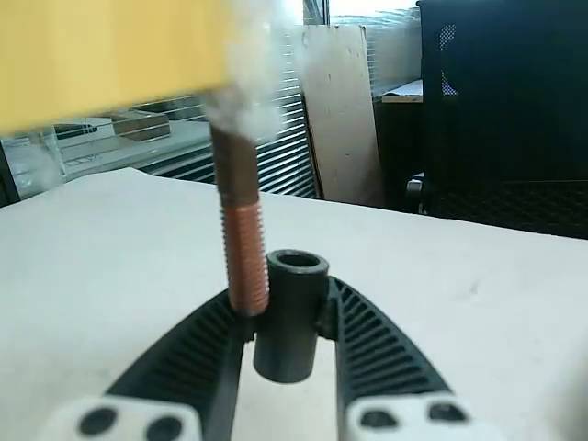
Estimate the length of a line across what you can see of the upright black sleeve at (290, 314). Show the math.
True size ≈ 4.0 cm
Edge pixels: (278, 382), (302, 251)
Size in pixels = √((302 - 278)² + (382 - 251)²) = 133 px
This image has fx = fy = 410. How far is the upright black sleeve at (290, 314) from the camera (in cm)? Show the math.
Depth = focal length × true size / size in pixels = 410 × 4.0 / 133 = 12.3 cm
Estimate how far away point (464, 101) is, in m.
0.702
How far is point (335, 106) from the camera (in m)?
1.411
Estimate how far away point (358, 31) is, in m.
1.450
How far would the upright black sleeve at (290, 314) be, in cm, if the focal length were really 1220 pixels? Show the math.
Depth = focal length × true size / size in pixels = 1220 × 4.0 / 133 = 36.7 cm
